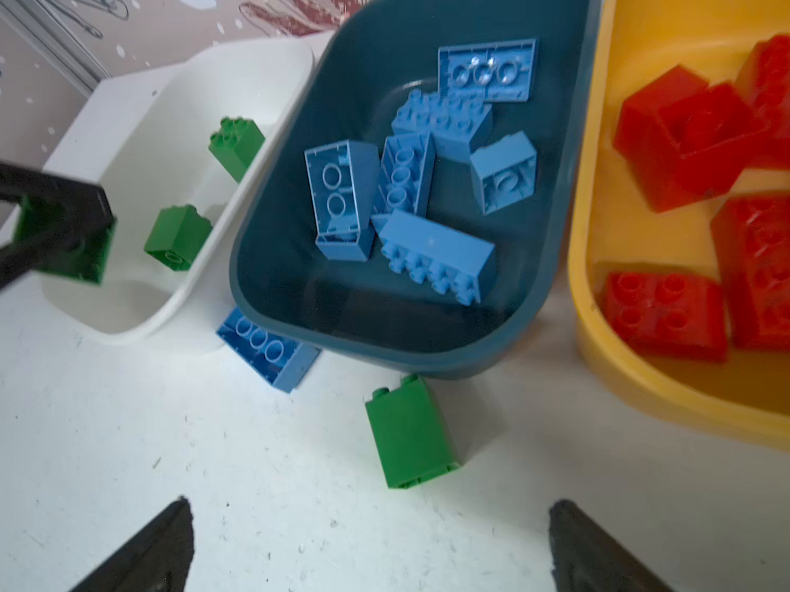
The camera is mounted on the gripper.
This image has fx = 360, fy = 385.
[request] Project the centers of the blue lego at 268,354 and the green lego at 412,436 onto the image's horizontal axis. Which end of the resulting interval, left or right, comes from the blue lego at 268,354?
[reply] Left
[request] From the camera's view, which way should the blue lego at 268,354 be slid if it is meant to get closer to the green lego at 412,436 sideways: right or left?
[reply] Right
